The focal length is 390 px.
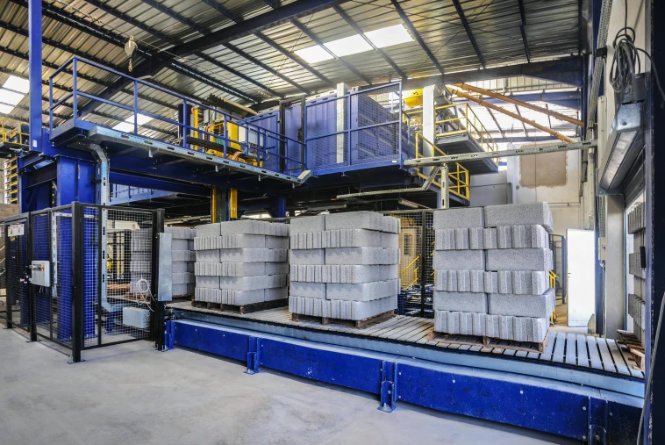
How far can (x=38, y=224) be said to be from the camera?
8.09 meters

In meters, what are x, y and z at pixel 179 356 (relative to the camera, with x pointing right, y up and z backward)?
(-2.72, -2.38, -6.92)

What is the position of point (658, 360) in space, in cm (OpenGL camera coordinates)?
(206, -87, -243)

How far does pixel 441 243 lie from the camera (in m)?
5.06

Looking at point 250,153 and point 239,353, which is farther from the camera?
point 250,153

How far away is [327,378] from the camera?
17.4 ft

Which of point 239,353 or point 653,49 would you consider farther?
point 239,353

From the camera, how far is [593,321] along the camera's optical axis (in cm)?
737

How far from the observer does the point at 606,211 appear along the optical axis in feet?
18.5

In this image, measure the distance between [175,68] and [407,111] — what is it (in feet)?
28.3

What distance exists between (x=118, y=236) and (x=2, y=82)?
10936 millimetres

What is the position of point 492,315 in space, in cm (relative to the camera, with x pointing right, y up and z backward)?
(195, -113, -470)

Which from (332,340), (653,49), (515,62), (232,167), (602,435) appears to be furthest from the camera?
(515,62)

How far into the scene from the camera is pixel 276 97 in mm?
17350

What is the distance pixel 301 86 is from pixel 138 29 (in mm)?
6377

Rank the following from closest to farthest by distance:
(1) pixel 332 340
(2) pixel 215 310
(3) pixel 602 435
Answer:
(3) pixel 602 435 → (1) pixel 332 340 → (2) pixel 215 310

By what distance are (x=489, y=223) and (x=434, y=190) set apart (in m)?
7.94

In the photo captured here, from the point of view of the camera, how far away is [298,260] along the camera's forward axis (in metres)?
6.41

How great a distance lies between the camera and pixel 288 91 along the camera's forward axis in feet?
55.0

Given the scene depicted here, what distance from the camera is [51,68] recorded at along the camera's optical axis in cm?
1372

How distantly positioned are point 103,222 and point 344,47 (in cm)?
958

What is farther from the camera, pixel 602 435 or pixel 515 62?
pixel 515 62

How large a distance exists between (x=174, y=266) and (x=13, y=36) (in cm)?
973
